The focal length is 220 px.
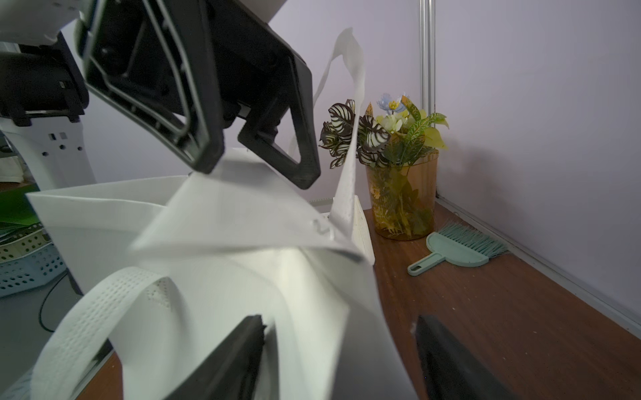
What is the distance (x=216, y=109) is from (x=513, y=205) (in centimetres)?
54.6

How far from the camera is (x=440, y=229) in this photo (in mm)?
523

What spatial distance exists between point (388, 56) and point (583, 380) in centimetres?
65.1

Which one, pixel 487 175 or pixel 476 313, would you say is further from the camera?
pixel 487 175

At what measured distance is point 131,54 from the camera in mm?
99

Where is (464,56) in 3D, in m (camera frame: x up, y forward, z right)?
(0.296, 0.491, 0.295)

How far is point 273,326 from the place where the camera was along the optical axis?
0.293ft

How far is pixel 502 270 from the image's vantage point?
1.283ft

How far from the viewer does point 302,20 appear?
55.3cm

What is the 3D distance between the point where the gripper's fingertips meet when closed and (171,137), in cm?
10.2

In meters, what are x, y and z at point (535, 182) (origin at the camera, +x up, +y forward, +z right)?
(0.031, 0.391, 0.359)

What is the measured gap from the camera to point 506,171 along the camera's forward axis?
446mm

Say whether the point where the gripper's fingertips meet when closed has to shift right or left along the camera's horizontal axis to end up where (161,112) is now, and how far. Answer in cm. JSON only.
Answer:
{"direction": "left", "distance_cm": 7.7}

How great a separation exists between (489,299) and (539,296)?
6.8cm

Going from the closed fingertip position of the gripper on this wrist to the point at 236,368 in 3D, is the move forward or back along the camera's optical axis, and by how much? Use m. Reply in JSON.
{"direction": "back", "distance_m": 0.025}

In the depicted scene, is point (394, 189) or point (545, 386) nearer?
point (545, 386)

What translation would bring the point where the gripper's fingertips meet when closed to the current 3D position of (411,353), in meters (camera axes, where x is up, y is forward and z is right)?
(-0.135, 0.198, 0.106)

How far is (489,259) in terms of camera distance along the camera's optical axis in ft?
1.349

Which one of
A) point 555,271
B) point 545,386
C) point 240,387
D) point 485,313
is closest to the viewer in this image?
point 240,387

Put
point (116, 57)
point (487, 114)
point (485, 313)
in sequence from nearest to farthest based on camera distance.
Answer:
point (116, 57)
point (485, 313)
point (487, 114)

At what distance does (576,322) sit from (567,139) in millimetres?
238

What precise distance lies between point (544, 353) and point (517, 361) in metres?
0.034

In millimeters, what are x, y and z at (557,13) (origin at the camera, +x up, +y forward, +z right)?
(243, 310, 315)

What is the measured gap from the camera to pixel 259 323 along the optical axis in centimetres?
9.0

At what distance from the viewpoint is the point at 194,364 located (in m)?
0.131

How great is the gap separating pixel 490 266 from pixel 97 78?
0.527 m
